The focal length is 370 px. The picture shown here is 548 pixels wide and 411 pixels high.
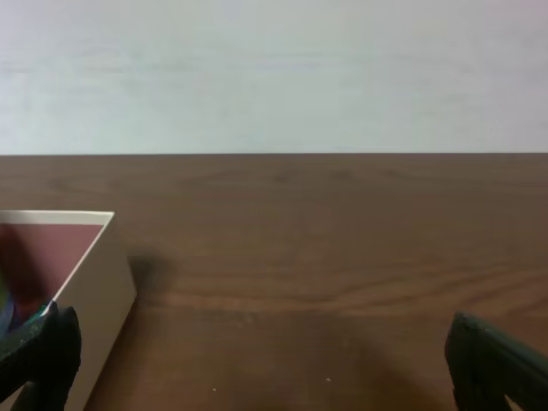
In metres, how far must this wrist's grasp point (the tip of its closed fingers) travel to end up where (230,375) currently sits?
0.200

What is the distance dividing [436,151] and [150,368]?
53.3cm

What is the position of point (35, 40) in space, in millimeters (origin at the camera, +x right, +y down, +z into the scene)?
(-346, -240, 522)

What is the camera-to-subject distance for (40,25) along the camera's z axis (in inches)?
20.16

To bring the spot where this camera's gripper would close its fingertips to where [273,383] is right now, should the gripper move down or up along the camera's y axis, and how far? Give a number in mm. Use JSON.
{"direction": "down", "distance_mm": 93}

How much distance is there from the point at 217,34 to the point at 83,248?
359mm

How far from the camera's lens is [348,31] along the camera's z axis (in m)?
0.511

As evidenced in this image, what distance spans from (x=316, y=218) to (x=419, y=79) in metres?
0.275

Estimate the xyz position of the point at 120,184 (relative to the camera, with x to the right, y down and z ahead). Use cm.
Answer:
(-22.1, -3.0, 52.5)

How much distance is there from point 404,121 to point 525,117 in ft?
0.600

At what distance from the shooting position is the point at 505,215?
1.497 ft

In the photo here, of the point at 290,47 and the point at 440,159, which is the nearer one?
the point at 290,47

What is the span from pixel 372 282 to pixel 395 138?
12.55 inches

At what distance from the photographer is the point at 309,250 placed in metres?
0.396

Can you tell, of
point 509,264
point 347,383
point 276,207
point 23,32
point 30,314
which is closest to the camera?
point 347,383

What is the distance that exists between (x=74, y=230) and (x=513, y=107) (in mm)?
614

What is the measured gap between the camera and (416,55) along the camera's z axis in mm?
528

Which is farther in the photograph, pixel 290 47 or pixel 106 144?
pixel 106 144

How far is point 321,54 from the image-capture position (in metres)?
0.528

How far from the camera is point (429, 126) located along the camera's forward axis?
586 mm

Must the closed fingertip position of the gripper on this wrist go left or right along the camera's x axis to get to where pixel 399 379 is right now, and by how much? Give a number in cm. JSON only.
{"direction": "right", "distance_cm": 9.3}

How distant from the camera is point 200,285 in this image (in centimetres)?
35.1

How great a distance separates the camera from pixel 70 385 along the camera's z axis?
0.089m

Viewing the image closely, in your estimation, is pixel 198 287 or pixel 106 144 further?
pixel 106 144

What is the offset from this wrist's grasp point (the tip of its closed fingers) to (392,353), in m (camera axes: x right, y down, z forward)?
(0.094, 0.079, 0.192)

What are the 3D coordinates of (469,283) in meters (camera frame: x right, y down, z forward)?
(0.184, 0.074, 0.353)

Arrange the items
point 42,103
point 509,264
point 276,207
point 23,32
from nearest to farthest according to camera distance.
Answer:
point 509,264, point 276,207, point 23,32, point 42,103
